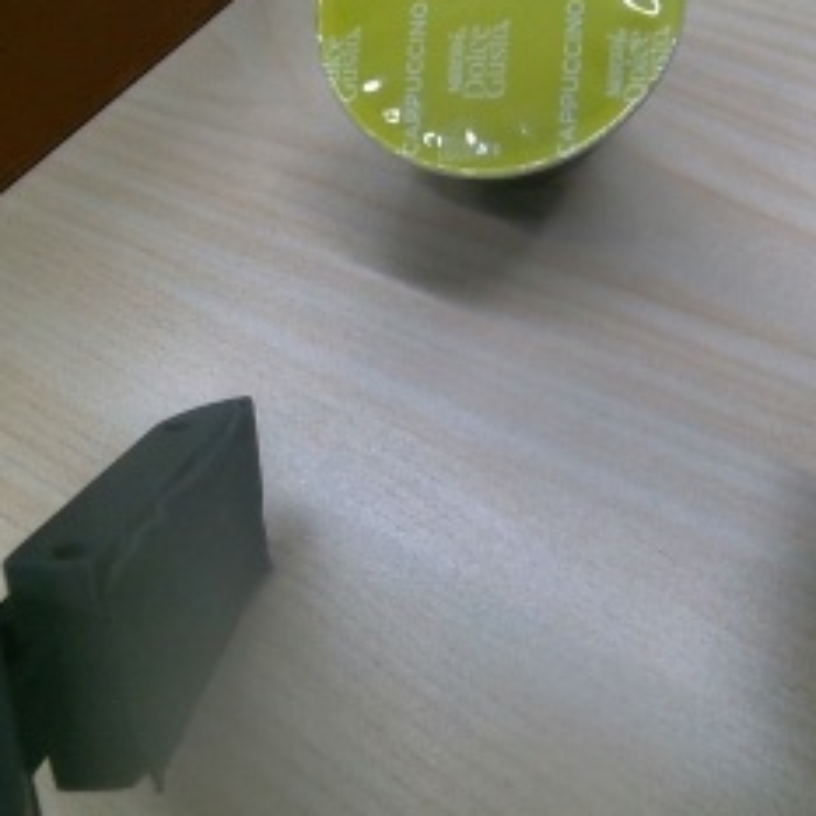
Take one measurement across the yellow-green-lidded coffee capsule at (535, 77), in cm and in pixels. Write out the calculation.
True span ≈ 4.6 cm
Edge pixels: (327, 77), (660, 77)
Span in pixels = 660 - 327 = 333 px
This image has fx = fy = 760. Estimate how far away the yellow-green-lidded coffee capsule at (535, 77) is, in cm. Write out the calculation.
Distance = focal length · true span / span in pixels = 760 · 4.6 / 333 = 10.5 cm
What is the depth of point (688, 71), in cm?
14.9
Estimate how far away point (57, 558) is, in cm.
5.9
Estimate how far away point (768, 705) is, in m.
0.095
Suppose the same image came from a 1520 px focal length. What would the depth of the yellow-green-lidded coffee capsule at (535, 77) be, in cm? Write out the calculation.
Distance = focal length · true span / span in pixels = 1520 · 4.6 / 333 = 21.0 cm
